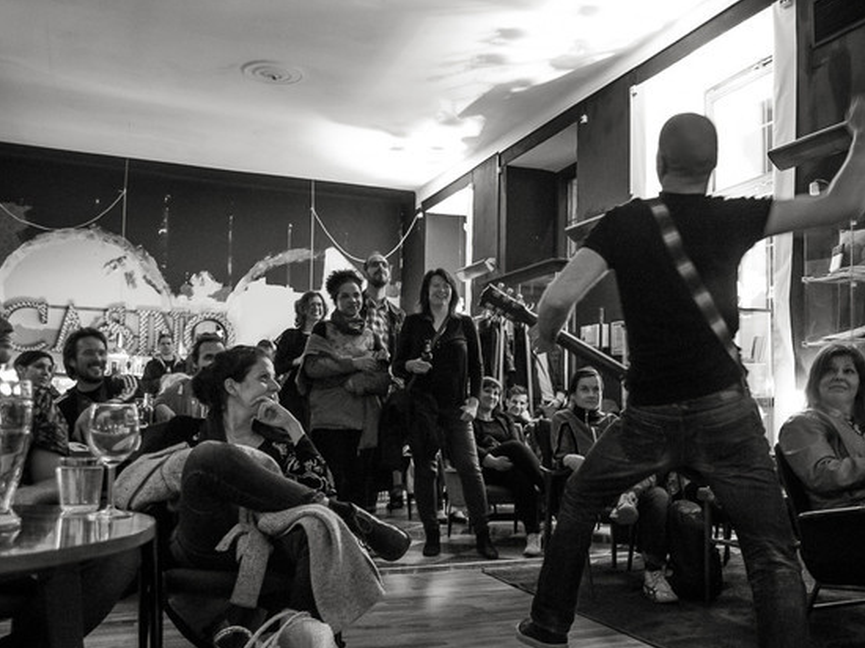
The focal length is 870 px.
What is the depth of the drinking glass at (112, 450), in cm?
158.2
